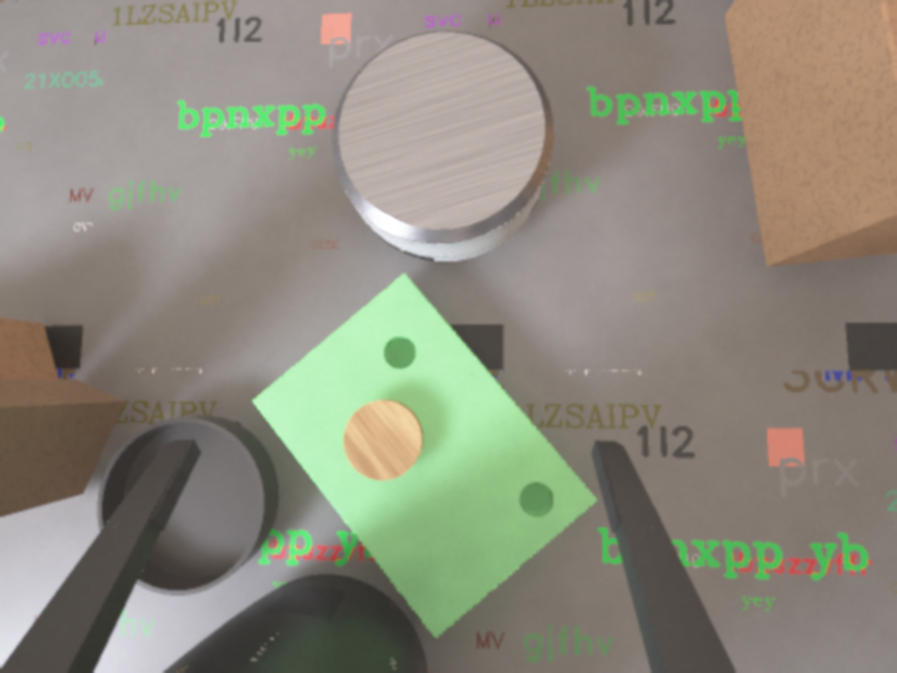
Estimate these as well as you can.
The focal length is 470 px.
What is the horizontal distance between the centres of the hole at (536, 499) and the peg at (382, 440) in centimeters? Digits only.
6
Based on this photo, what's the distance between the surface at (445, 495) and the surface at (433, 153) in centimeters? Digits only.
13
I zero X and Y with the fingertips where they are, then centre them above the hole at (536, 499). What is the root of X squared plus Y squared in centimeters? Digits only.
5
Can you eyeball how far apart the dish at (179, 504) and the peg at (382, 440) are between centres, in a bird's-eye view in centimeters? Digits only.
9
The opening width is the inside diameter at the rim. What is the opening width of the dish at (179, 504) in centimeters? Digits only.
7
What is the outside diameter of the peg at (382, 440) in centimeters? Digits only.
3
